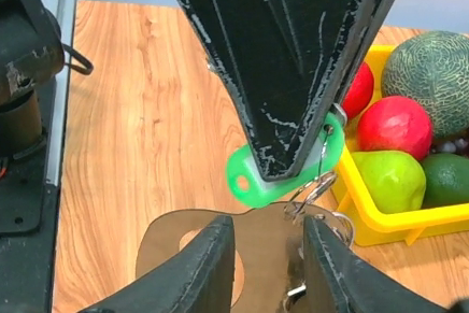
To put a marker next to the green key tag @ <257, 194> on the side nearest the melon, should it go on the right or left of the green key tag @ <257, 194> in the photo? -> right
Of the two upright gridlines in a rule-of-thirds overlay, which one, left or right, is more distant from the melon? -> left
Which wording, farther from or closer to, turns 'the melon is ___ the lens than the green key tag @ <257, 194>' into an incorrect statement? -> closer to
